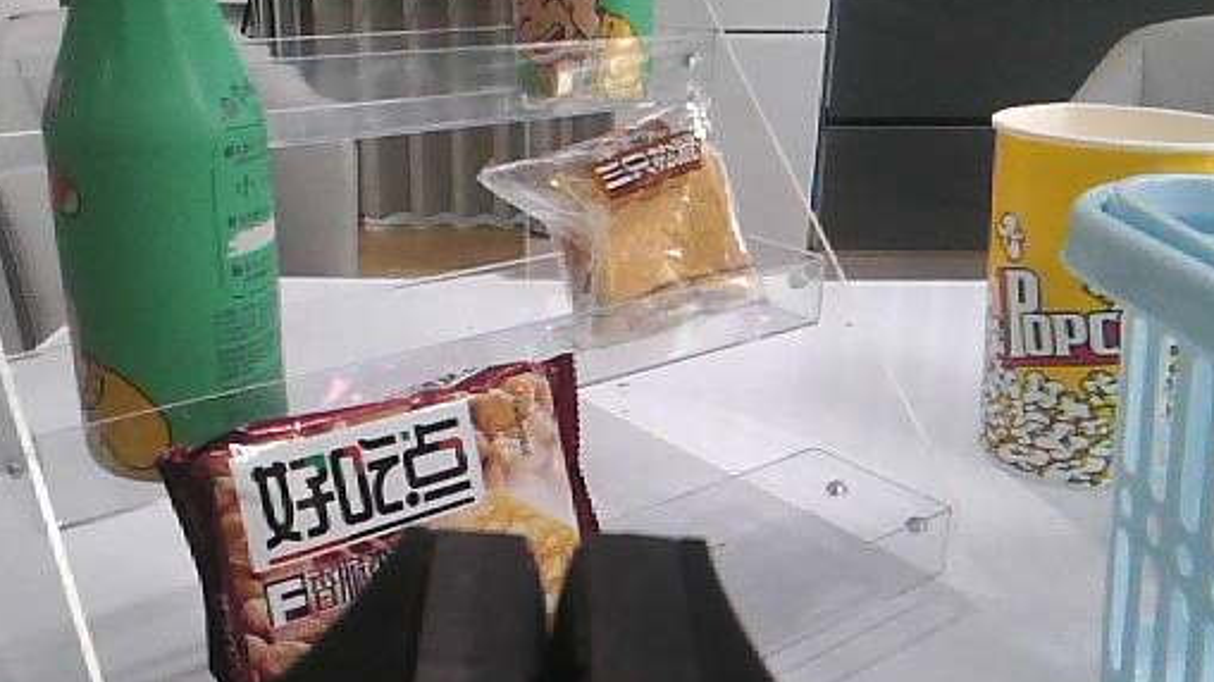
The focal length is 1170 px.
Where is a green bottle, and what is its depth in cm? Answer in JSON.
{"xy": [160, 189], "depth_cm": 34.2}
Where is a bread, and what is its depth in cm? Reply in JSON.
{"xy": [654, 225], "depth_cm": 48.7}
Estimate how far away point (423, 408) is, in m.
0.37
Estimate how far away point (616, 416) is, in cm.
68.6
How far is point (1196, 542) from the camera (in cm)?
34.2
